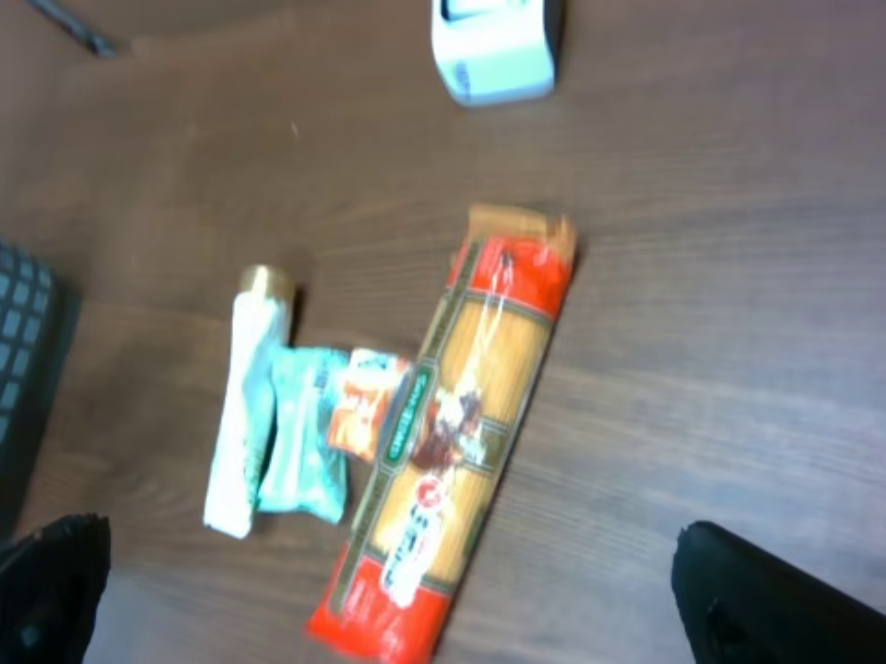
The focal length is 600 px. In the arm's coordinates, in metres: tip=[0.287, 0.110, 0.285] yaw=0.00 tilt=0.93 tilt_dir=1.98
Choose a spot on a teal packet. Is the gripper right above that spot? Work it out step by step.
Teal packet: at (305, 486)
Where the gripper would land: (637, 571)
Gap right in the image ≈ -0.214 m
Gap up in the image ≈ 0.058 m
Image right, in the arm's axes = (cos(yaw), sin(yaw)) = (cos(0.00), sin(0.00)) = (1.000, 0.000)
Image up, in the arm's axes = (-sin(yaw), cos(yaw)) = (0.000, 1.000)
Move = gap right × image right + gap up × image up = -0.214 × (1.000, 0.000) + 0.058 × (0.000, 1.000) = (-0.214, 0.058) m
Target = tip + move = (0.287, 0.110) + (-0.214, 0.058) = (0.073, 0.168) m
Length of the move = √((-0.214)² + 0.058²) = 0.222 m
Lined up (within 0.02 m)? 0.222 ≥ 0.02, so no
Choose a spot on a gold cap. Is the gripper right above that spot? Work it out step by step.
Gold cap: at (268, 283)
Where the gripper would land: (637, 571)
Gap right in the image ≈ -0.250 m
Gap up in the image ≈ 0.222 m
Image right, in the arm's axes = (cos(yaw), sin(yaw)) = (cos(0.00), sin(0.00)) = (1.000, 0.000)
Image up, in the arm's axes = (-sin(yaw), cos(yaw)) = (0.000, 1.000)
Move = gap right × image right + gap up × image up = -0.250 × (1.000, 0.000) + 0.222 × (0.000, 1.000) = (-0.250, 0.222) m
Target = tip + move = (0.287, 0.110) + (-0.250, 0.222) = (0.037, 0.332) m
Length of the move = √((-0.250)² + 0.222²) = 0.334 m
Lined up (within 0.02 m)? 0.334 ≥ 0.02, so no
